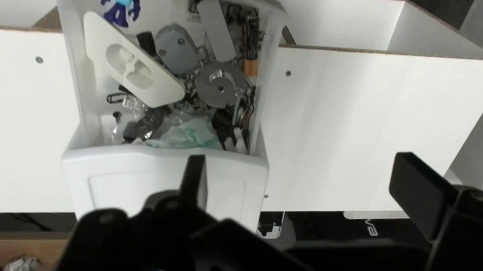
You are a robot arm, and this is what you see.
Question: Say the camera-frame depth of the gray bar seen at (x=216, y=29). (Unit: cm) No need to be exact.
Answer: Around 26 centimetres.

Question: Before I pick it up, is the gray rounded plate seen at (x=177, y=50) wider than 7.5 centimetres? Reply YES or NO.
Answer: NO.

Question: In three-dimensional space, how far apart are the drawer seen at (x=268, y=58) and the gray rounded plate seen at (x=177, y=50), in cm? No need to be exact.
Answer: Around 7 centimetres.

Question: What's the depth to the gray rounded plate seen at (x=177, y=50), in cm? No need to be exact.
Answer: Around 27 centimetres.

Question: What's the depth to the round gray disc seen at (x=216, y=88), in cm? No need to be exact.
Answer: Around 29 centimetres.

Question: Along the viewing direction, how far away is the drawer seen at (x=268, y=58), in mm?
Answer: Around 268 millimetres.

